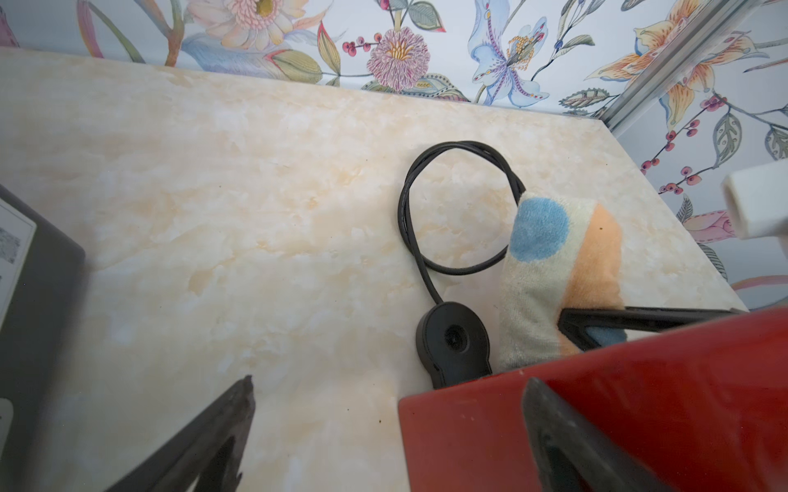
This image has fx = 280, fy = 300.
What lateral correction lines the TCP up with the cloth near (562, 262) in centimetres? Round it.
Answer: right: 12
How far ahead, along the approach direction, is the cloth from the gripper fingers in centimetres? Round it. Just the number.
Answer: 10
